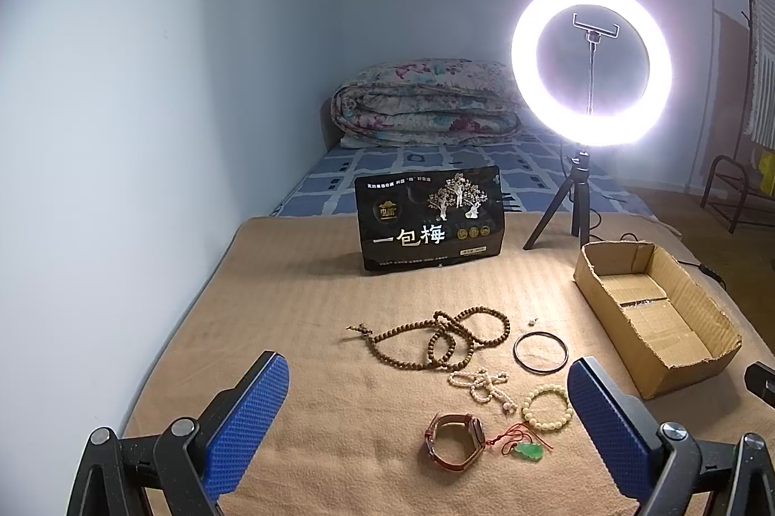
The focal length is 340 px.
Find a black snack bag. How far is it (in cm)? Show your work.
Position in the image: (434, 217)
Endpoints: (359, 225), (503, 210)
Size in the image = sqrt((503 - 359)**2 + (225 - 210)**2) = 145 px
Actual size ~ 23.8 cm
Distance from the camera = focal length * actual size / size in the image = 340 * 23.8 / 145 = 55.8 cm
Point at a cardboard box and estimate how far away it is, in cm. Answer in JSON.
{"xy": [669, 331], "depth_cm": 40.2}
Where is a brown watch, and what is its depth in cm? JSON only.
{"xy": [470, 421], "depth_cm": 30.9}
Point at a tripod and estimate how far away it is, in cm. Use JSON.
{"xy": [577, 185], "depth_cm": 52.2}
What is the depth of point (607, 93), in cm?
42.3
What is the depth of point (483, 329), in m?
0.44
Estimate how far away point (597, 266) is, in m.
0.51
